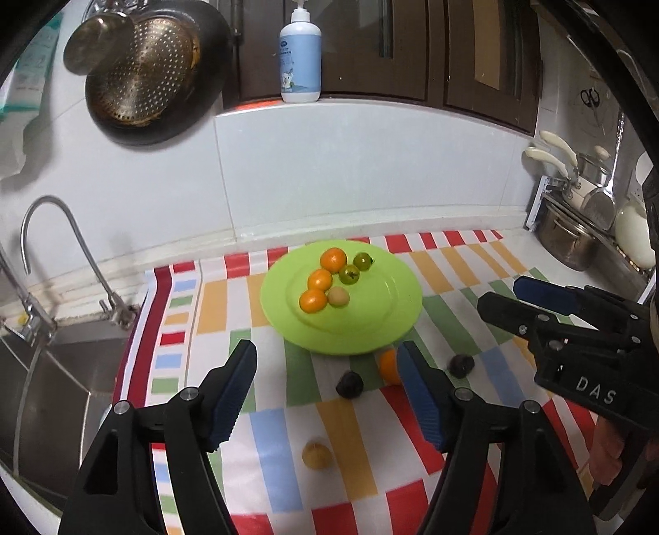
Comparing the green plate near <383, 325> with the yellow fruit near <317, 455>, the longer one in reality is the green plate.
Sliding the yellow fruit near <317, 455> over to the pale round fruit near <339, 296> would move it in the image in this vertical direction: up.
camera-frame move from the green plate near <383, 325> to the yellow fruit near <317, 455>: 7.7 cm to the left, 9.4 cm down and 12.1 cm back
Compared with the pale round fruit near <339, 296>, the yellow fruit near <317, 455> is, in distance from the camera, closer.
